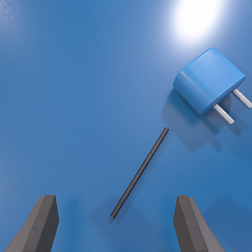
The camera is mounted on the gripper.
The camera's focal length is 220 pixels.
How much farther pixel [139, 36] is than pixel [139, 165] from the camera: 3.4 cm.
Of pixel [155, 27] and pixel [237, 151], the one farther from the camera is pixel [155, 27].
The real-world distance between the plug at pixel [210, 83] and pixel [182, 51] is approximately 5.2 cm.
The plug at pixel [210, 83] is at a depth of 14.8 cm.
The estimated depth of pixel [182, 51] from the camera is 18.5 cm.
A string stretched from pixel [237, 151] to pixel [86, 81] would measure 12.4 cm.
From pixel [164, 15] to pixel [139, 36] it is 3.1 cm.
